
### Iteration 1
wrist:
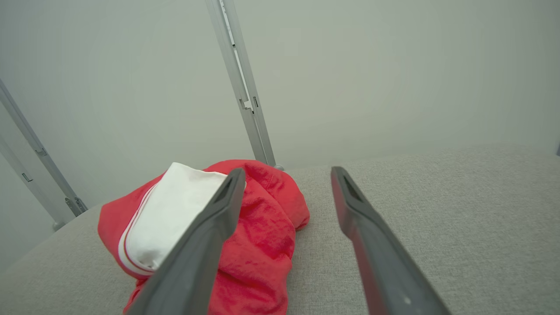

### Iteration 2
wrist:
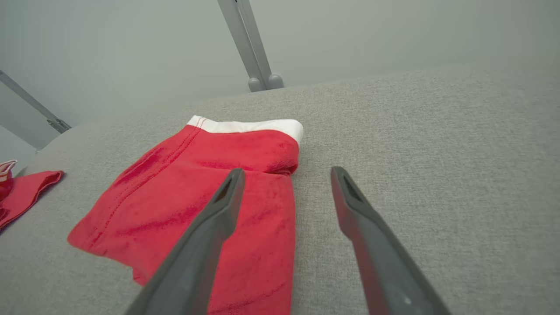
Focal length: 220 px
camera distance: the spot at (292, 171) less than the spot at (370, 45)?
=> Yes
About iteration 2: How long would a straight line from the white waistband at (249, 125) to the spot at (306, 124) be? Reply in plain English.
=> The 3D distance between the white waistband at (249, 125) and the spot at (306, 124) comes to 0.083 m.
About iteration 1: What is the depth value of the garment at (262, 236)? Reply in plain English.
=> The depth of the garment at (262, 236) is 0.225 m.
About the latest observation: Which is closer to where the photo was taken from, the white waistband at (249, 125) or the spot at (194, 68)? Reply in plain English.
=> Of the white waistband at (249, 125) and the spot at (194, 68), the shallower in depth is the white waistband at (249, 125).
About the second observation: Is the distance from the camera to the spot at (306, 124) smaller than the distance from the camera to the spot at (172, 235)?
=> No
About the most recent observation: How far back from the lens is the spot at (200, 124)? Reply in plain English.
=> The depth of the spot at (200, 124) is 0.234 m.
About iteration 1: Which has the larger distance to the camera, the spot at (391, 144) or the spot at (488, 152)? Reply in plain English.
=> Checking the spot at (391, 144) against the spot at (488, 152), the farther from the camera turns out to be the spot at (391, 144).
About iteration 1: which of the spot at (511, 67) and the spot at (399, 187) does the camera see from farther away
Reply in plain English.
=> Between the spot at (511, 67) and the spot at (399, 187), the more distant from the lens is the spot at (511, 67).
